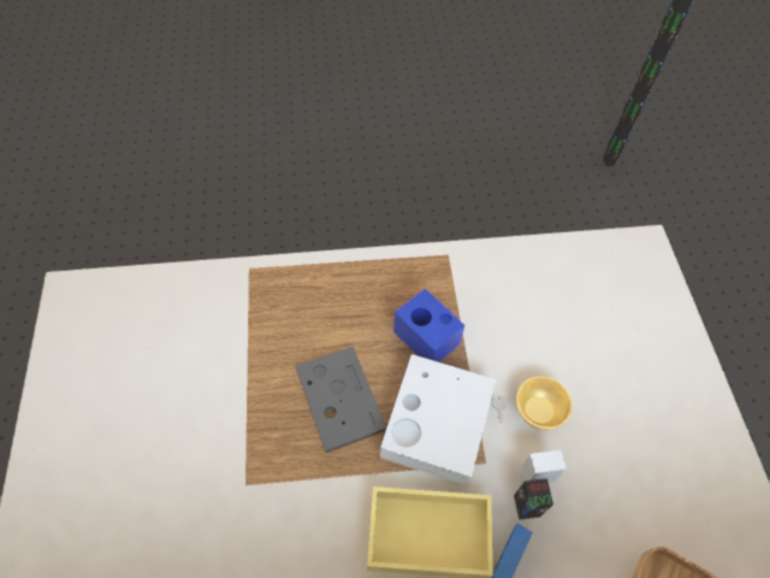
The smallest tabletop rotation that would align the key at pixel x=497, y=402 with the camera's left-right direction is 89°.
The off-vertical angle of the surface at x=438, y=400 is 90°.
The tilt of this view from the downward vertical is 32°.
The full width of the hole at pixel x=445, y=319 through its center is 2.0 centimetres.
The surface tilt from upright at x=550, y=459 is 90°.
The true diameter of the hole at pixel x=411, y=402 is 2.9 centimetres.
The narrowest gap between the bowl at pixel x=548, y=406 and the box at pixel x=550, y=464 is 4.2 centimetres.
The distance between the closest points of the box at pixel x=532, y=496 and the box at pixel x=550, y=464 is 1.2 centimetres.
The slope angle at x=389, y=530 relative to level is 0°.
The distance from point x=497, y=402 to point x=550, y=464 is 14.5 centimetres.
